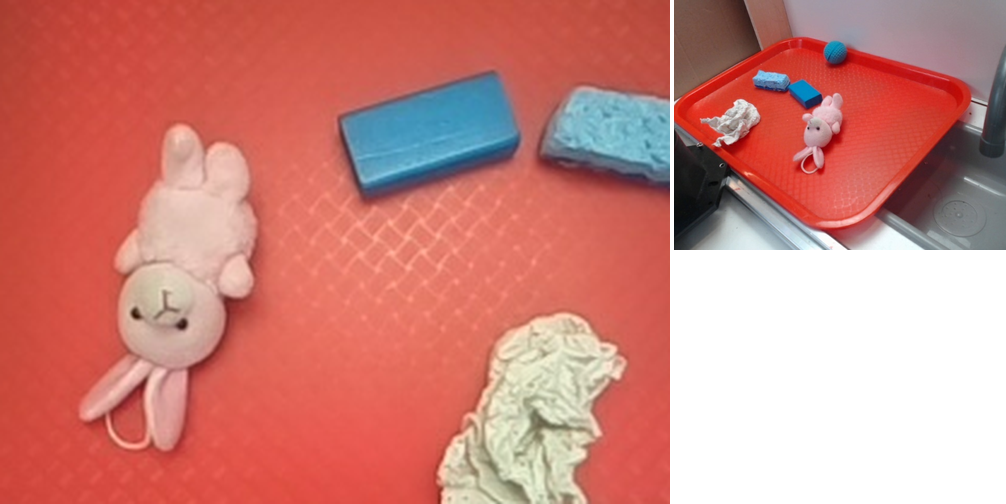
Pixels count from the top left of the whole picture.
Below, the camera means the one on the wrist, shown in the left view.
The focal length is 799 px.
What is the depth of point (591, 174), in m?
0.305
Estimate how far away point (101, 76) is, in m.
0.306
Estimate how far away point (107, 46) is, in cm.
30.7
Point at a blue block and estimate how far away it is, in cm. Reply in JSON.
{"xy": [430, 134], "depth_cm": 29.2}
